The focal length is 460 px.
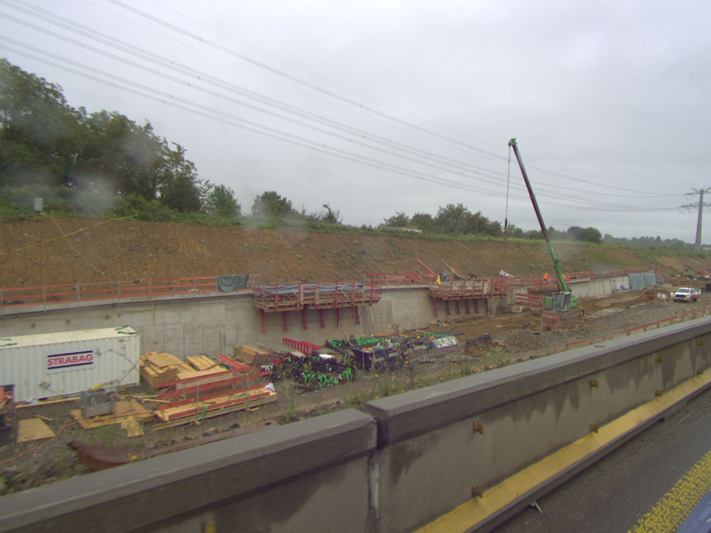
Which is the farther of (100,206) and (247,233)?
(247,233)

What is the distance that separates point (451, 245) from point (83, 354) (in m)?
50.4

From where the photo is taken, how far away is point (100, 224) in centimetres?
3824

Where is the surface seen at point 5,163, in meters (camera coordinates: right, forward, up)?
(-31.99, 42.11, 9.09)

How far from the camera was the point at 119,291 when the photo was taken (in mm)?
29338

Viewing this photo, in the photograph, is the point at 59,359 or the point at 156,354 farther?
the point at 156,354

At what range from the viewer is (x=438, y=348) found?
31.9 metres

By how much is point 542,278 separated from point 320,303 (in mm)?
43479

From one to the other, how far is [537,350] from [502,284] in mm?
26703

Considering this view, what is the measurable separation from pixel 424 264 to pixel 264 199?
32.4m

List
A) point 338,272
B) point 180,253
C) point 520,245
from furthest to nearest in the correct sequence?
1. point 520,245
2. point 338,272
3. point 180,253

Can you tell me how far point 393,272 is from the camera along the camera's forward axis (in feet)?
164

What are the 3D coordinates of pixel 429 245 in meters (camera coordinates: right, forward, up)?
(9.90, 61.55, 2.72)

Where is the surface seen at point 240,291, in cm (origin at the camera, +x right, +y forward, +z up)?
(-856, 3443, -181)

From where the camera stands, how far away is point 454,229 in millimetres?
76507

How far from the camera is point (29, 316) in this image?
88.4ft

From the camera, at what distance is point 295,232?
49623mm

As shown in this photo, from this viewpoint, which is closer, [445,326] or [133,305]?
[133,305]

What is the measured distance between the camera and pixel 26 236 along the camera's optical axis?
112 ft

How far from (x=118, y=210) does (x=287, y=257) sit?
15602 millimetres

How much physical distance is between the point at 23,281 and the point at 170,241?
11.5 meters

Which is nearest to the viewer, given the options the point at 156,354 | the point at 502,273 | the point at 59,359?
the point at 59,359

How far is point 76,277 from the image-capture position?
1261 inches
